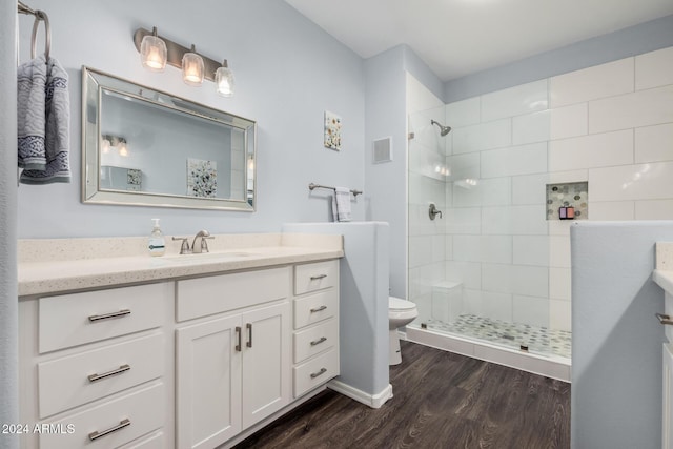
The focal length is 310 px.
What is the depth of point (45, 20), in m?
0.90
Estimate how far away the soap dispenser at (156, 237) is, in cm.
151.9
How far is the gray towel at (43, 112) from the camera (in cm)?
93.0
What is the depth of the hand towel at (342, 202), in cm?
265.4
